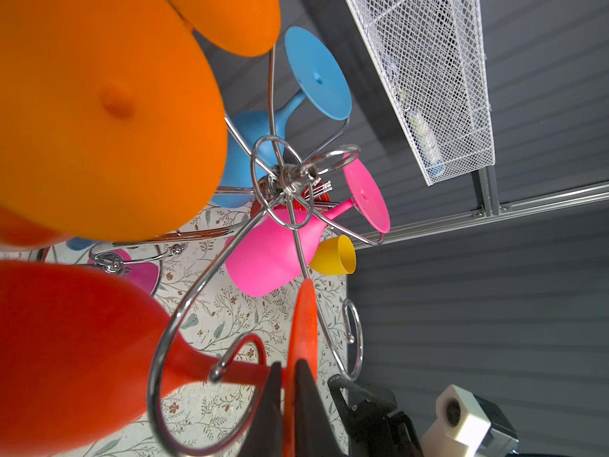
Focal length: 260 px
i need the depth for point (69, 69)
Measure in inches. 2.4 in
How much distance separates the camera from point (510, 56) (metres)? 0.432 m
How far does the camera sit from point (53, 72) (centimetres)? 5.8 cm
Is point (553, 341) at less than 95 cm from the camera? Yes
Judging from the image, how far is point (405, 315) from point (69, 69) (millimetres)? 914 mm
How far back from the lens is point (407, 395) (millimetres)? 752 mm
